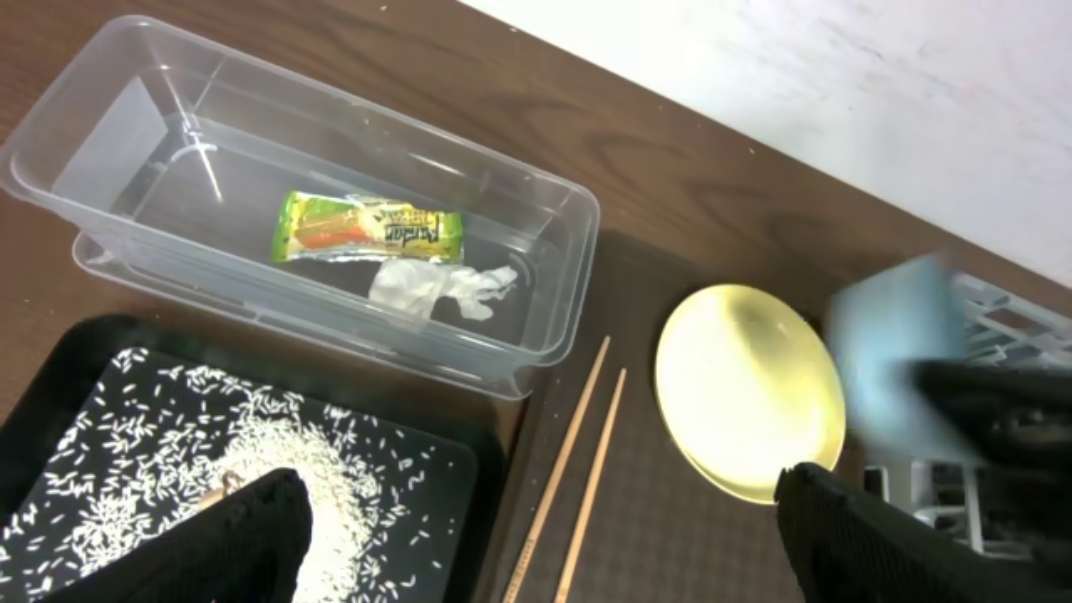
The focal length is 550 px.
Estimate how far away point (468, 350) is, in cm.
34.9
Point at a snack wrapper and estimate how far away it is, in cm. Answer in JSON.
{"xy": [362, 226], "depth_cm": 41.0}
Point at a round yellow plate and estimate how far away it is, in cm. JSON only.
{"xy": [746, 376], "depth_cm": 48.0}
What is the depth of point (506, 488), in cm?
38.5
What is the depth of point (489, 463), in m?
0.389
